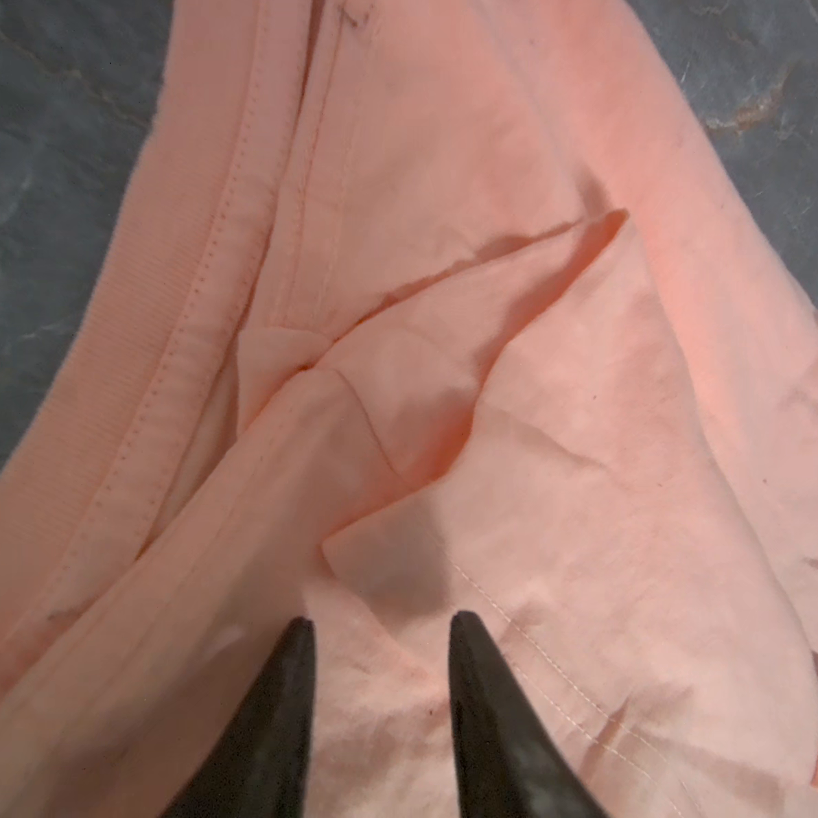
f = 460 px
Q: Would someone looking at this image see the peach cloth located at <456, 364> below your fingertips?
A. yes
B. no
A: B
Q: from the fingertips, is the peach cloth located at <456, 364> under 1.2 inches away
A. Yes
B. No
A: B
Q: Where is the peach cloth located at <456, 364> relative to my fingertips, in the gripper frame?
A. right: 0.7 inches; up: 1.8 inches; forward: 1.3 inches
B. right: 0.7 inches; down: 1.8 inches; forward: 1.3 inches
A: A
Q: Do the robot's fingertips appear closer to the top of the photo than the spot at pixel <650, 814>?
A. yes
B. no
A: A
